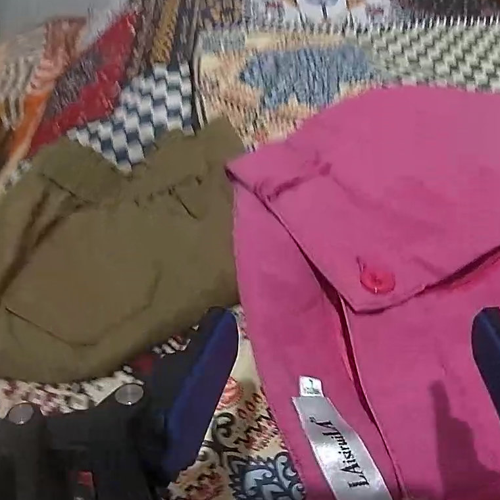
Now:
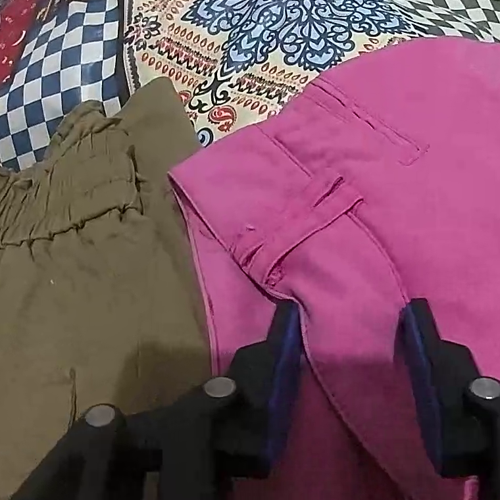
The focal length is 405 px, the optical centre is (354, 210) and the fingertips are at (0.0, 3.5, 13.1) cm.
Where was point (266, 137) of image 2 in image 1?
[284, 144]
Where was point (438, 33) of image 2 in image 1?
[397, 81]
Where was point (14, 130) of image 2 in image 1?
[117, 148]
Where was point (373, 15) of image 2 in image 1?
[353, 73]
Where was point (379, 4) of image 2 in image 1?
[358, 66]
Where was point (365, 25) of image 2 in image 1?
[348, 80]
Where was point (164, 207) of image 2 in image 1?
[224, 180]
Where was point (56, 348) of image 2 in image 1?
[151, 249]
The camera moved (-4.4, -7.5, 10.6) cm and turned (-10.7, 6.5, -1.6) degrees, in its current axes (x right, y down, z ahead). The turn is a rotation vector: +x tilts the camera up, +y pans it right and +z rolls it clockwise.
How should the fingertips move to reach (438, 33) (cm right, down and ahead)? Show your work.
Same point in image 1: (397, 81)
Lens distortion: significant, but it mostly cancels in the depth
Without the rotation = (397, 81) rotated by (10.7, -6.5, 1.6) degrees = (357, -7)
Parallax in x = 357 - 438 = -81 px
Pixels from centre = 357 - 354 = 3 px
Depth = (focal length · move right - pixels from centre · move ahead) / parallax = (405 · (-4.4) - 3 · 10.6) / (-81) = (-1782 - 31.8) / (-81) = -1813.8 / (-81) = 22.4 cm
Right of the camera ≈ 5.0 cm
Down from the camera ≈ -10.6 cm
Offset = (right, down, depth) - fingertips = (5.0, -10.6, 22.4) - (0.0, 3.5, 13.1) = (5.0, -14.1, 9.3) cm
Between the fingers? no
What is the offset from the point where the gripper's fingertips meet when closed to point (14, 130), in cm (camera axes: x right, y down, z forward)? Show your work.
Same point in image 1: (117, 148)
Lens distortion: too large to triangulate
Depth by eye ≈ 18.5 cm
Right of the camera ≈ -21.5 cm
Down from the camera ≈ -5.0 cm
Offset = (right, down, depth) - fingertips = (-21.5, -5.0, 18.5) - (0.0, 3.5, 13.1) = (-21.5, -8.5, 5.4) cm
Between the fingers? no
